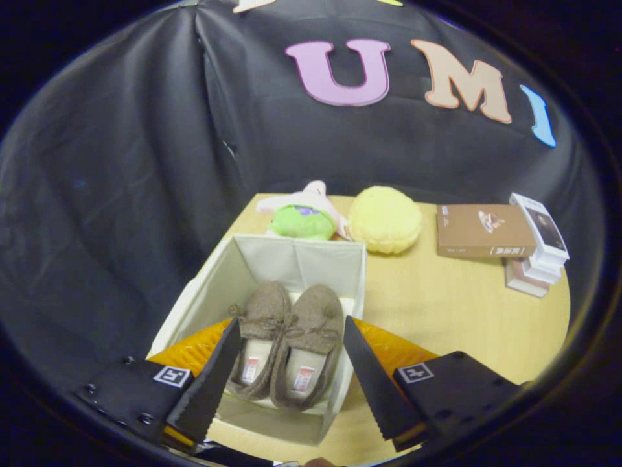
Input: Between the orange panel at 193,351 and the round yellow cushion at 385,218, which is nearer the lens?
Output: The orange panel.
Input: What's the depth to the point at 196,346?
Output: Approx. 0.088 m.
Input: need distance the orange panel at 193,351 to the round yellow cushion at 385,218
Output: Approx. 0.401 m.
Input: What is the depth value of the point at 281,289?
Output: Approx. 0.333 m.
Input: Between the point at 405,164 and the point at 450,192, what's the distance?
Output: Approx. 0.210 m.
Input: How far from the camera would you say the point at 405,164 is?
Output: Approx. 0.637 m.
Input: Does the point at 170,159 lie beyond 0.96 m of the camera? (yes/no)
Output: No.
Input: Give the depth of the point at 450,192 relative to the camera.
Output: Approx. 0.639 m.
